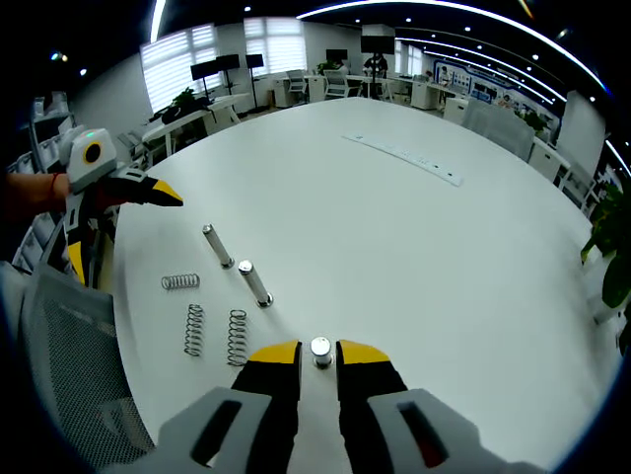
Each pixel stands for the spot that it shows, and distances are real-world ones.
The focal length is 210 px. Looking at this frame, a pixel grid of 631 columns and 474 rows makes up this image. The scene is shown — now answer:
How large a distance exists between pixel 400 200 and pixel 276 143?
1.129 ft

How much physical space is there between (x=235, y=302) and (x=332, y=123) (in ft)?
1.877

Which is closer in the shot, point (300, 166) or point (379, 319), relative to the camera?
point (379, 319)

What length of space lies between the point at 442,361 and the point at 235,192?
0.375 meters

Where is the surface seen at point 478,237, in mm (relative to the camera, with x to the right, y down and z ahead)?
(229, -10, 235)

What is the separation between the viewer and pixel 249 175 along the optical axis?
1.200ft

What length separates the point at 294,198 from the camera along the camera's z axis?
30.4cm

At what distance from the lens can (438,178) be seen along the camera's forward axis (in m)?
0.337

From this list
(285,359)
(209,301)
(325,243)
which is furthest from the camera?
(325,243)

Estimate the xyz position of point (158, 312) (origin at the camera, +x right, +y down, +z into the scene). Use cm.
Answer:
(-19.3, 8.1, 18.5)

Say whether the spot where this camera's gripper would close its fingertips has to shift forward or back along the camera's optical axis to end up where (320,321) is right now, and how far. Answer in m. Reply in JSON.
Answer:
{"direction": "forward", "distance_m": 0.056}

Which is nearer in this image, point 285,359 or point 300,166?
point 285,359

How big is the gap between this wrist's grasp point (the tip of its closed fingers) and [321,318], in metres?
0.058

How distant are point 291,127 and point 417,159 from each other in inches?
14.91

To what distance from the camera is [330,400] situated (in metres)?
0.133

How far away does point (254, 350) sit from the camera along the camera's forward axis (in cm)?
16.4

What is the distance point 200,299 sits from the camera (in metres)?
0.198

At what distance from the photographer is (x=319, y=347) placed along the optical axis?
0.113 m

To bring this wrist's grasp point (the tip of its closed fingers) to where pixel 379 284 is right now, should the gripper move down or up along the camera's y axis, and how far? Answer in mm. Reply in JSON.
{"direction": "up", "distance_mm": 21}

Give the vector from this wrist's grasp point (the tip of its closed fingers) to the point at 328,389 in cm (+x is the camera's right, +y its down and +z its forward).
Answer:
(0.4, 5.6, 1.4)

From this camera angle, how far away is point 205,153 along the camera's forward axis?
0.489 metres

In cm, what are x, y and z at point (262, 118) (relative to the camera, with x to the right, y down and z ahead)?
(-21.9, -48.6, 67.9)

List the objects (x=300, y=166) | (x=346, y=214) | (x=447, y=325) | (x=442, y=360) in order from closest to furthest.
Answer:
(x=442, y=360) < (x=447, y=325) < (x=346, y=214) < (x=300, y=166)

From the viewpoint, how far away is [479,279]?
0.631 feet

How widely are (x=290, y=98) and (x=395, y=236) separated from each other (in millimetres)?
4749

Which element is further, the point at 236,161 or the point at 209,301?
the point at 236,161
